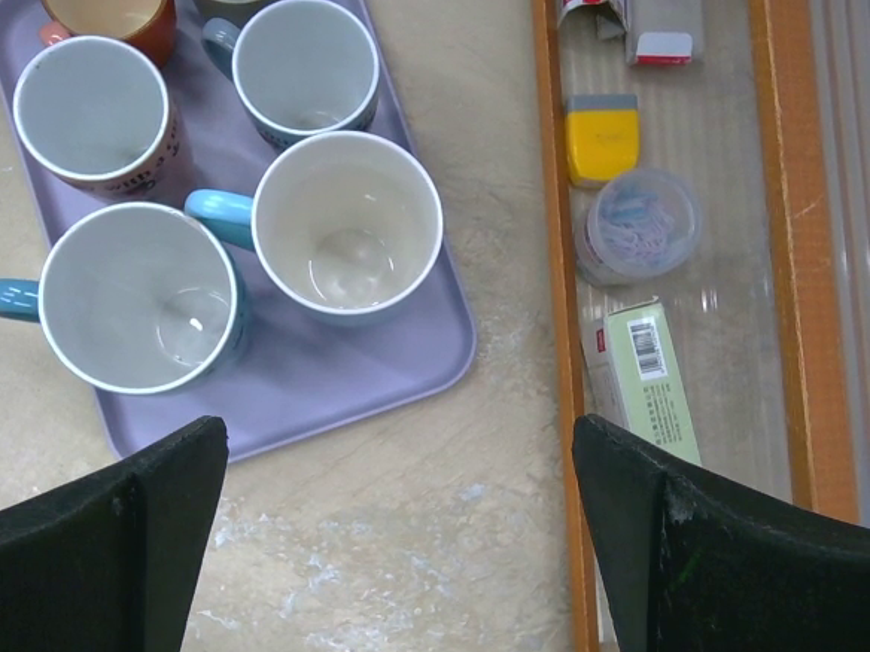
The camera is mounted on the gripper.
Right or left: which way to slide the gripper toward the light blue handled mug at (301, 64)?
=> left
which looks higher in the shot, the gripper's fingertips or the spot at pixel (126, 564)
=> the gripper's fingertips
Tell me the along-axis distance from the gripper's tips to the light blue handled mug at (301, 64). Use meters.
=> 0.23
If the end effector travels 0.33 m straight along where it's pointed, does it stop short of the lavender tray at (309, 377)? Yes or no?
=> no
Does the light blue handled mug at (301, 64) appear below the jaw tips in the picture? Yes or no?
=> no
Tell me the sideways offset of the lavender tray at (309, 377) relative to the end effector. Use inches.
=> left: 2
